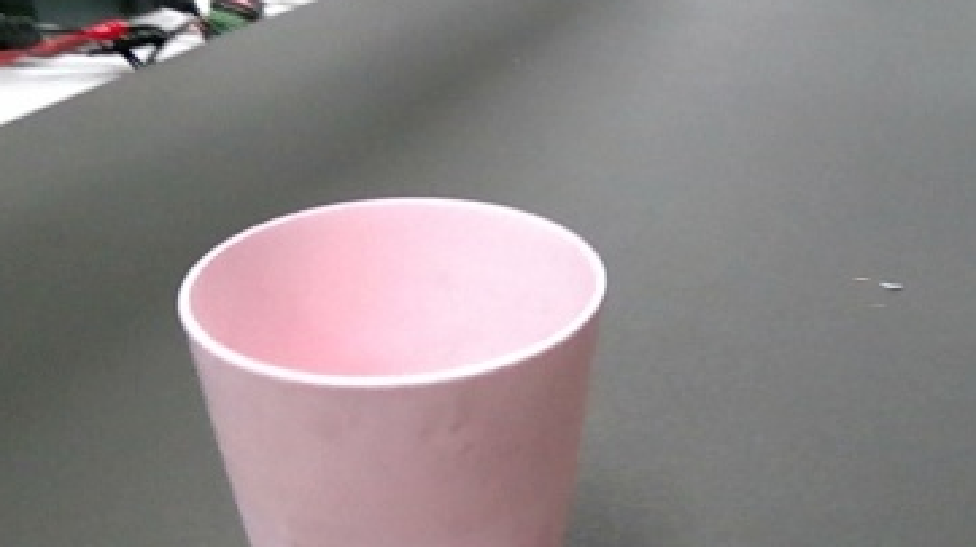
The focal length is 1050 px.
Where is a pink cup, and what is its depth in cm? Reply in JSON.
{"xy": [394, 351], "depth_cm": 23.5}
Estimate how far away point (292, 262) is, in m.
0.216
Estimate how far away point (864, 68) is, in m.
0.676
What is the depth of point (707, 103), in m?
0.590
